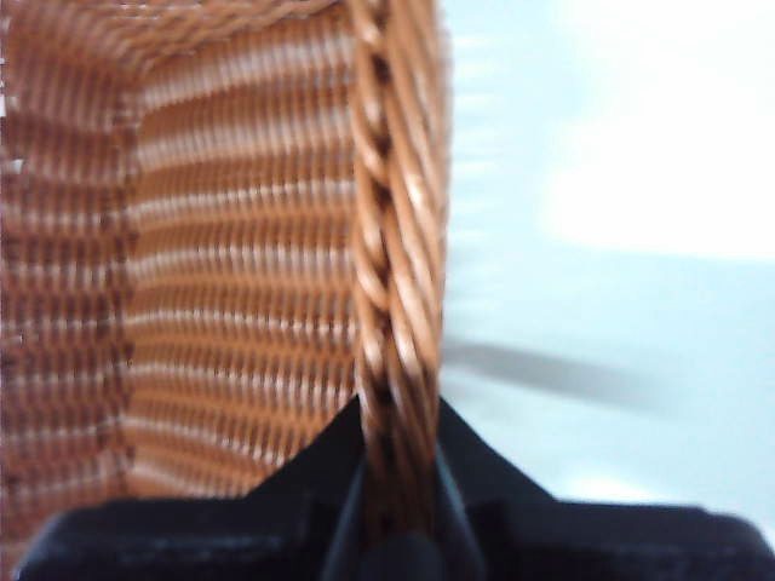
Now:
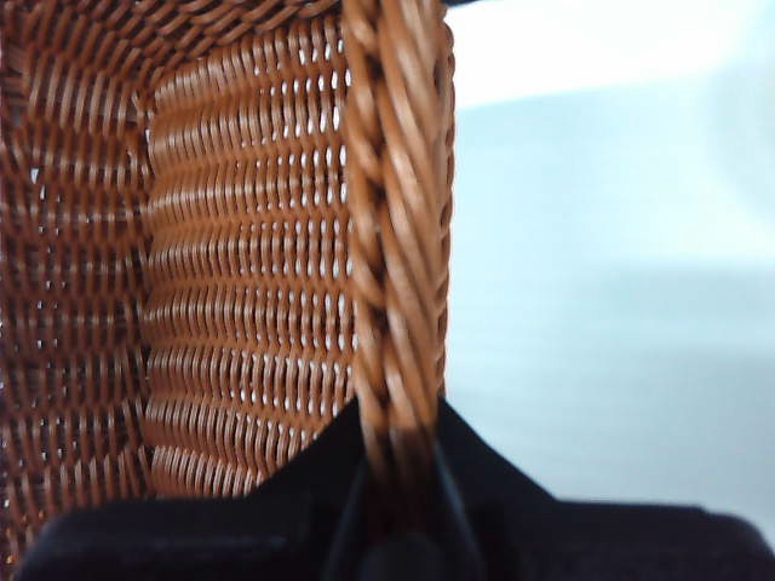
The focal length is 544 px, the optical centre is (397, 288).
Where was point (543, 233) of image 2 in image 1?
out of view
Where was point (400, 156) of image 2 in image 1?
moved
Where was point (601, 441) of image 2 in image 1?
[590, 340]
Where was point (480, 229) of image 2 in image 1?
out of view
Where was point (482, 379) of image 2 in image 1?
hidden
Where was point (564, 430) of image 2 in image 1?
[534, 323]
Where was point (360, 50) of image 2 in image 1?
moved
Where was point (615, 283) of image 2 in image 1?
[631, 67]
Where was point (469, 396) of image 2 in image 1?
hidden
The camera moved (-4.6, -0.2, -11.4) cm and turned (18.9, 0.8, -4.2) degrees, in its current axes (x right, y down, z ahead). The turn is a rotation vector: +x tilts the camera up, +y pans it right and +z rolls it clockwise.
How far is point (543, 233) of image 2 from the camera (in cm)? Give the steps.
Same point in image 1: out of view, so can't triangulate
Estimated depth ≈ 31.5 cm
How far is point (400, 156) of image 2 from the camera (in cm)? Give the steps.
Same point in image 1: it moved, so can't triangulate
Estimated depth ≈ 9.7 cm
